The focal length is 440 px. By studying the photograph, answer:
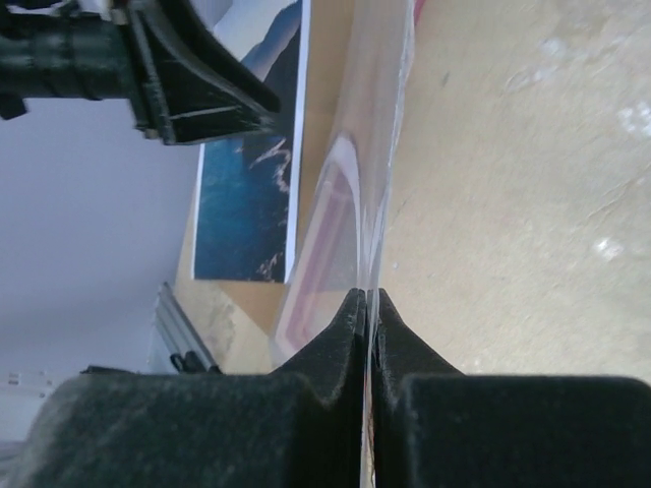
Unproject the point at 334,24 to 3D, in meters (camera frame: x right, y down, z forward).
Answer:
(0.009, -0.207, 0.421)

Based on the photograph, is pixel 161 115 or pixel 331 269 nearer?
pixel 161 115

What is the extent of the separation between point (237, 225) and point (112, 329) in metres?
0.377

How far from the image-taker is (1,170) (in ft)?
2.090

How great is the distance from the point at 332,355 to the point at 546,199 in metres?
0.194

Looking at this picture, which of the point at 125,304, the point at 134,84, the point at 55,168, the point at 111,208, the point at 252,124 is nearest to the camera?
the point at 134,84

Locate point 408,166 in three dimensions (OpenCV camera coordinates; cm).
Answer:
(6.2, -5.8, 32.5)

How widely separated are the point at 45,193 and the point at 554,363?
2.294 ft

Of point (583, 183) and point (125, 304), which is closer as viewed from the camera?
point (583, 183)

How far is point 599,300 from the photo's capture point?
204 mm

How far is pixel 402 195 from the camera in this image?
1.076 feet

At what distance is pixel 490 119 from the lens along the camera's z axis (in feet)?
0.880

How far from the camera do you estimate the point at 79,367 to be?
0.773 meters

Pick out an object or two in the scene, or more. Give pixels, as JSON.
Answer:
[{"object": "thin clear pane", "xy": [371, 225]}]

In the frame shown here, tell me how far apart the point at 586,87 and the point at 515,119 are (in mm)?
42

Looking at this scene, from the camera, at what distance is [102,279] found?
2.451 feet

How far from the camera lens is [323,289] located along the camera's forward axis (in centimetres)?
39.5

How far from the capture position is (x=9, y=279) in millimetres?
682
